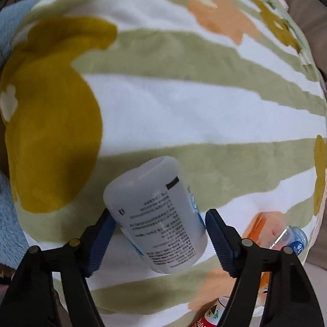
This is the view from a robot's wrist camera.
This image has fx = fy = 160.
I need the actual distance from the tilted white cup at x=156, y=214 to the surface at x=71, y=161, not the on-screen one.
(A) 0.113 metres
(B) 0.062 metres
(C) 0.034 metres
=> (B)
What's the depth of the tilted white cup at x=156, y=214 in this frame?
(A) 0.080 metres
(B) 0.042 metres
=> (A)
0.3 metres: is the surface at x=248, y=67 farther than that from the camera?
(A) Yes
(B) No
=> (B)
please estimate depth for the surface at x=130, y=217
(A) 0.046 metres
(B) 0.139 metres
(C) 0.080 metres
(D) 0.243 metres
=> (C)
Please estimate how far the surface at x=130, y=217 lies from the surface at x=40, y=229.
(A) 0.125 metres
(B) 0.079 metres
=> (B)
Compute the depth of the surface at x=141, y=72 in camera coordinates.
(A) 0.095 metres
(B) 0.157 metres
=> (A)
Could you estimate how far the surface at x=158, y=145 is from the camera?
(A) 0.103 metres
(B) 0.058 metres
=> (A)
